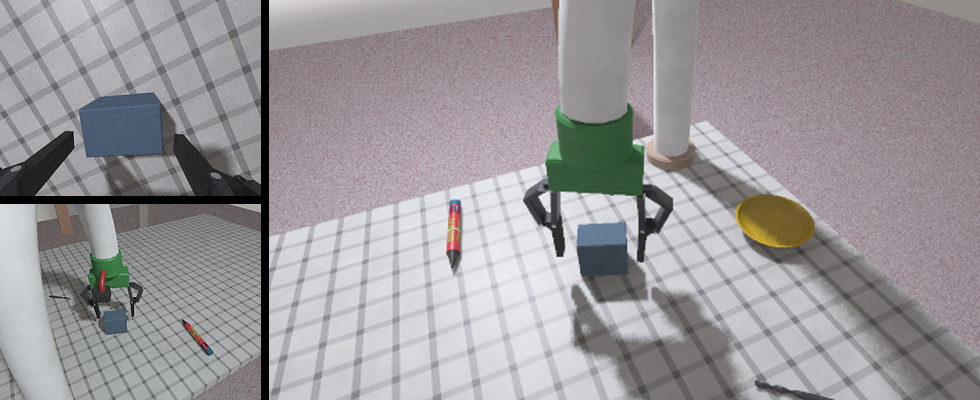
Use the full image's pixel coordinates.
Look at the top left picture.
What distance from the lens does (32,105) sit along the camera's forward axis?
17.4cm

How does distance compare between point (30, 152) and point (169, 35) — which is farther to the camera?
point (30, 152)

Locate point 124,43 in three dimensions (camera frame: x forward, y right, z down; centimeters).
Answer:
(15.2, -0.7, -5.9)

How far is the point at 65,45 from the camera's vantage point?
157 mm

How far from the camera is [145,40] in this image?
15.0cm

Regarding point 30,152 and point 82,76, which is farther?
point 30,152

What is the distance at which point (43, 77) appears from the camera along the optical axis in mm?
166

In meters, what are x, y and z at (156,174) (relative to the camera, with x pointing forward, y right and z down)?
(0.179, 0.033, 0.098)

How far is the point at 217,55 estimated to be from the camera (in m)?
0.15

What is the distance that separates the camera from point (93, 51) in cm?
15.6

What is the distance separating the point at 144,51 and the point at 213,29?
0.07m

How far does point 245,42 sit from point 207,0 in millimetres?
58

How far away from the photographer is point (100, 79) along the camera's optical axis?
16.1cm

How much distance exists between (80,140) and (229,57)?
0.648ft

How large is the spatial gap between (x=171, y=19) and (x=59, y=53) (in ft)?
0.42

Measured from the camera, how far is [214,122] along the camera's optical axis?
161 mm
